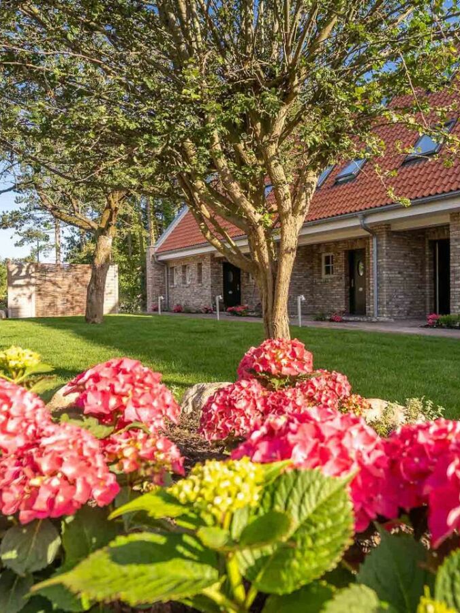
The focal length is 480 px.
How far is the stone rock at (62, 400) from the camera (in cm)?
415.6
